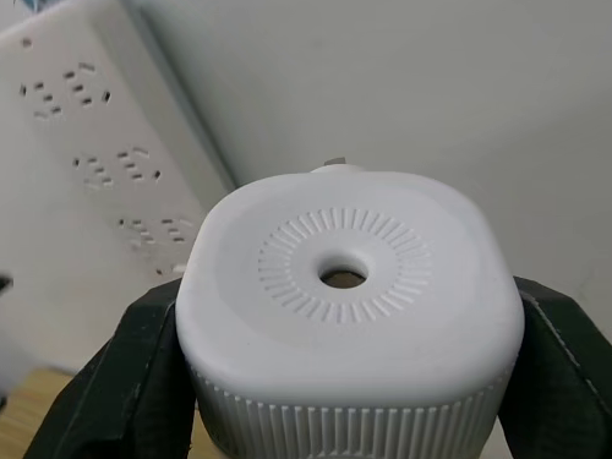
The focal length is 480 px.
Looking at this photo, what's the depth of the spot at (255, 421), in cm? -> approximately 6.9 cm
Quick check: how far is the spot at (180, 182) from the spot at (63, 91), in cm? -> approximately 7.4 cm
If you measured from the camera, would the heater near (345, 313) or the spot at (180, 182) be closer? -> the heater near (345, 313)
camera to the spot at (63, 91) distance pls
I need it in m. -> approximately 0.240 m
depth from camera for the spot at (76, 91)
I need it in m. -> approximately 0.237 m
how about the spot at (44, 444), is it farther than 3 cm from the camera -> yep
